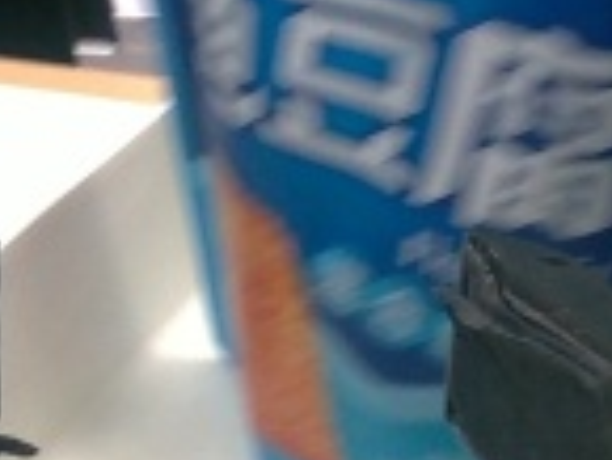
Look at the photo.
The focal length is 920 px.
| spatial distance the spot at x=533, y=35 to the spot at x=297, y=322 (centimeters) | 9 |
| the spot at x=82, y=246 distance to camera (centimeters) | 29 |
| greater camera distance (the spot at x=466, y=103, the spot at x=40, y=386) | spot at x=40, y=386 |
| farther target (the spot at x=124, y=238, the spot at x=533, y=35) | spot at x=124, y=238 |
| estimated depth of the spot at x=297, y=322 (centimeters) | 21 |
